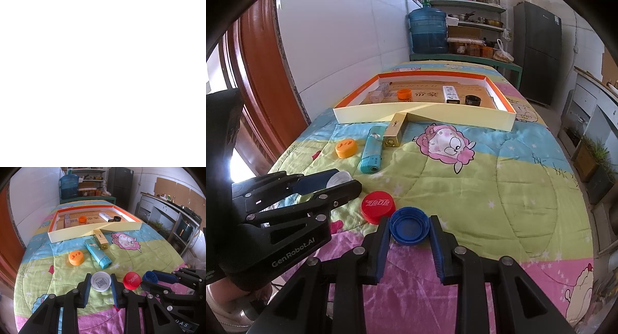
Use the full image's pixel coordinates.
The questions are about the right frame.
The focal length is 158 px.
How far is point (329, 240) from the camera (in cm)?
9.1
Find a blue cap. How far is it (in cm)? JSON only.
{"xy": [409, 229], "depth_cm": 11.6}
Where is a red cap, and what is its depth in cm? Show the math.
Position in the image: (377, 207)
Endpoints: (362, 216), (391, 196)
Apparent span = √((391 - 362)² + (216 - 196)²) = 35 px
Actual span ≈ 3.0 cm
Depth = focal length × actual span / apparent span = 158 × 3.0 / 35 = 13.5 cm
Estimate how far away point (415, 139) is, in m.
0.20
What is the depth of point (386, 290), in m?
0.10
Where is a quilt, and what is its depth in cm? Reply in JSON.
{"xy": [501, 180], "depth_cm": 14.9}
